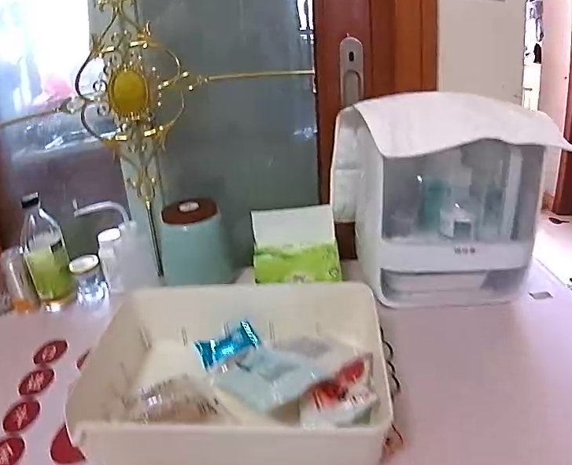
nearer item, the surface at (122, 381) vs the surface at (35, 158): surface at (122, 381)
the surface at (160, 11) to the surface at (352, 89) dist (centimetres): 32.4
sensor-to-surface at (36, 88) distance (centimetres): 71.4
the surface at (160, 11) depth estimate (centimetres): 69.2
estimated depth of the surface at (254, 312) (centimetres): 60.7
